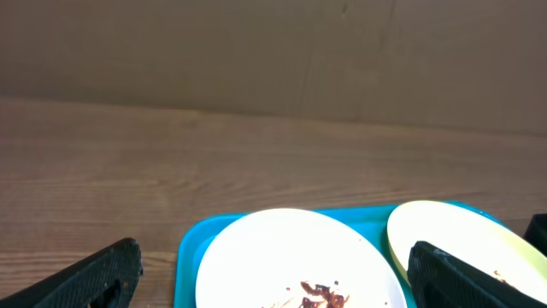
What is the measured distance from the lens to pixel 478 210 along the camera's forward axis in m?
0.41

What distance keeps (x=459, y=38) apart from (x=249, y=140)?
48.7 cm

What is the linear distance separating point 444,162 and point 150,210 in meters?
0.52

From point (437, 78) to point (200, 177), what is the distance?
55.4 cm

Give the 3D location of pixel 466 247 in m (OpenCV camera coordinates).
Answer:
(0.237, 0.114, 0.339)

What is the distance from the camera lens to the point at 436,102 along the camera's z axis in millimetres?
647

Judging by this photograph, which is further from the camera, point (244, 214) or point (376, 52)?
point (376, 52)

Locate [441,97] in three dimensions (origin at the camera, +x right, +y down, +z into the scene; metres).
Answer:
(0.390, -0.135, 0.642)

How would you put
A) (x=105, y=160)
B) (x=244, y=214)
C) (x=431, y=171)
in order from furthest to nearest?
(x=431, y=171) > (x=105, y=160) > (x=244, y=214)

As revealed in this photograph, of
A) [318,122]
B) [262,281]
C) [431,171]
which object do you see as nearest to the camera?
[262,281]

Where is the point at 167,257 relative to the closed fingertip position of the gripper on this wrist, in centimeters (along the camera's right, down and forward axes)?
(-10.7, 6.9, 18.4)

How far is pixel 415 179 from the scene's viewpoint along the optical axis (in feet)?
1.54

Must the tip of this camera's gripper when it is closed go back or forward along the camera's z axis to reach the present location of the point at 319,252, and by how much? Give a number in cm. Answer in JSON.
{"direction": "forward", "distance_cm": 20.3}

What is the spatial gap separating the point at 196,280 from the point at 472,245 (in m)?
0.33

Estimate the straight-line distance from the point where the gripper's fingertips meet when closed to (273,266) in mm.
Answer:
199

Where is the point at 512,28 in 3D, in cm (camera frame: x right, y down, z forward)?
(49.9, -26.5, 57.6)

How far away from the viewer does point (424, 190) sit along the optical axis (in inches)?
17.56

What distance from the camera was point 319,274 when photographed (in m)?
0.28

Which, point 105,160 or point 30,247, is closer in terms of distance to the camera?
point 30,247

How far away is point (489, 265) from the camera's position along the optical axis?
0.32 metres

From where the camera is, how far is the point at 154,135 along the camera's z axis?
47.6cm

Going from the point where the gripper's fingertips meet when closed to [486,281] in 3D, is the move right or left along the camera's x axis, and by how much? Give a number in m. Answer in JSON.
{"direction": "right", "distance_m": 0.052}

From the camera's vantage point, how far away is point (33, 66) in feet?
1.68

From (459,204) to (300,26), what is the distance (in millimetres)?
407

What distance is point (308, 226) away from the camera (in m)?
0.31

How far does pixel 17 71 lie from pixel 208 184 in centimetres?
45.5

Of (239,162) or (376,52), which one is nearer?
(239,162)
